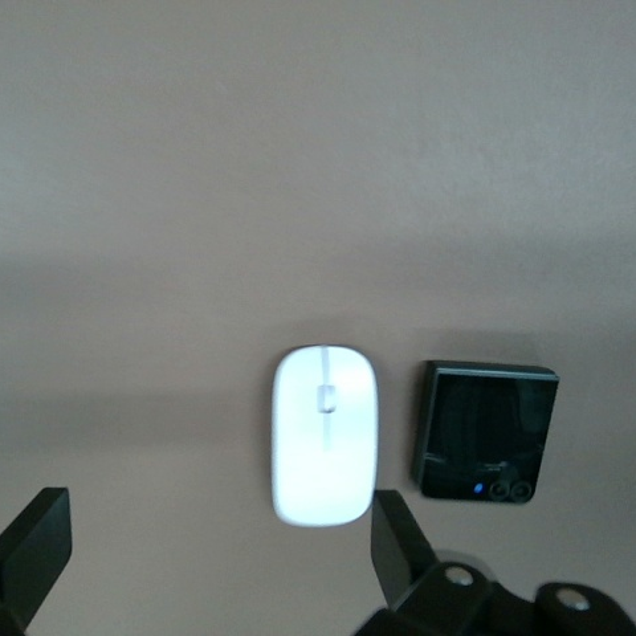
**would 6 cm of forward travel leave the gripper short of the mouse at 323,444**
Yes.

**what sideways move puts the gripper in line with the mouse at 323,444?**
5.0 cm right, more or less.

